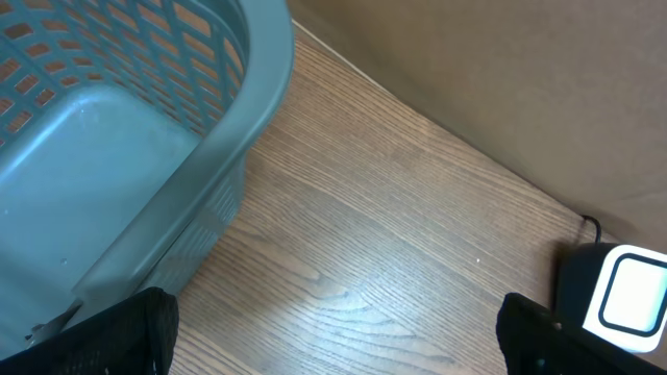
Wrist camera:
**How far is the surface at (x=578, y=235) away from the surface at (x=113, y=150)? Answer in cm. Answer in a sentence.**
Between the surface at (x=578, y=235) and the surface at (x=113, y=150), the distance is 59.7cm.

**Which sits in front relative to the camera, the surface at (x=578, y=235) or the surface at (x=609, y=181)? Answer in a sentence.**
Comparing how far the surface at (x=578, y=235) and the surface at (x=609, y=181) are from the camera, the nearer is the surface at (x=609, y=181).

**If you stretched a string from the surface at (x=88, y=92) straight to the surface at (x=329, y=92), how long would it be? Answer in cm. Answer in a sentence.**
The distance from the surface at (x=88, y=92) to the surface at (x=329, y=92) is 28.4cm.

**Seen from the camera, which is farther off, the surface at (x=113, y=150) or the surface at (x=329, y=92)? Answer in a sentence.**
Comparing how far the surface at (x=113, y=150) and the surface at (x=329, y=92) are from the camera, the farther is the surface at (x=329, y=92).

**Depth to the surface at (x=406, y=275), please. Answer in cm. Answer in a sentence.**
The surface at (x=406, y=275) has a depth from the camera of 41.2cm.

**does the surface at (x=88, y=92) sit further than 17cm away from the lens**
Yes.

